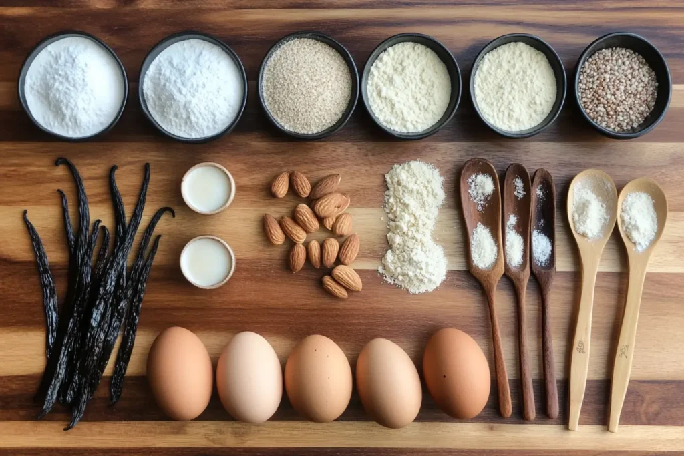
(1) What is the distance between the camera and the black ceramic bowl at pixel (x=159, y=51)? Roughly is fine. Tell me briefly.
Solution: It's about 40 cm away.
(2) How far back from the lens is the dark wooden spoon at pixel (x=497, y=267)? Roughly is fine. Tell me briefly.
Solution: I'd say 40 cm.
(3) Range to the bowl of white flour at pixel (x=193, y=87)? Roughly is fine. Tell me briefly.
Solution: About 39 cm.
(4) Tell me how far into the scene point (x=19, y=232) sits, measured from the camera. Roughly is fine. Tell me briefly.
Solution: Roughly 41 cm.
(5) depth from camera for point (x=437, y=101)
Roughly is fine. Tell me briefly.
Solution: Close to 40 cm.
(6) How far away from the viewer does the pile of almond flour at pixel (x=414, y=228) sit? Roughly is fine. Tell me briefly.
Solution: 40 cm from the camera.
